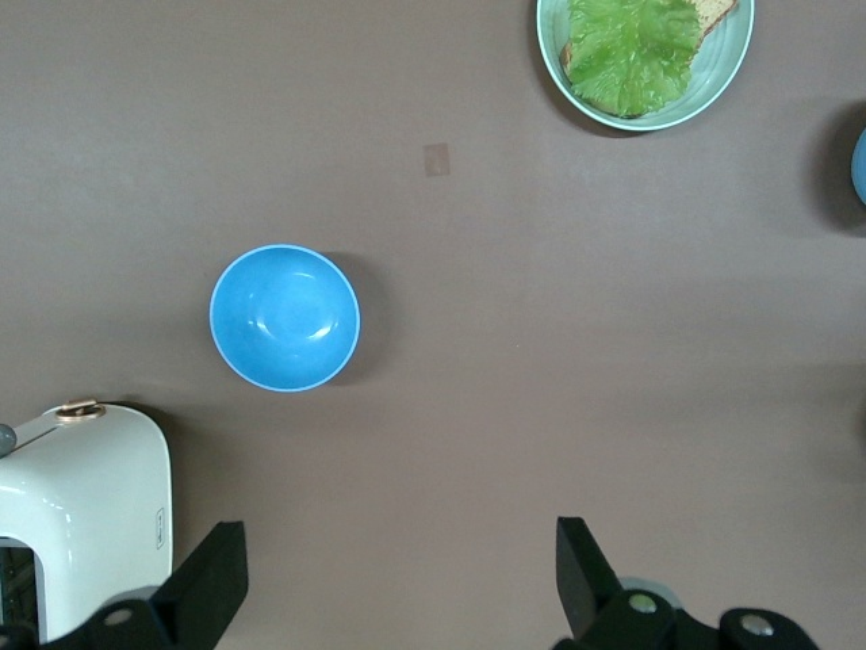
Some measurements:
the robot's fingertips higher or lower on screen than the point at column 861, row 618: higher
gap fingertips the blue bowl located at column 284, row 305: 38.8 centimetres
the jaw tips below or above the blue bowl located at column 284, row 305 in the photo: below
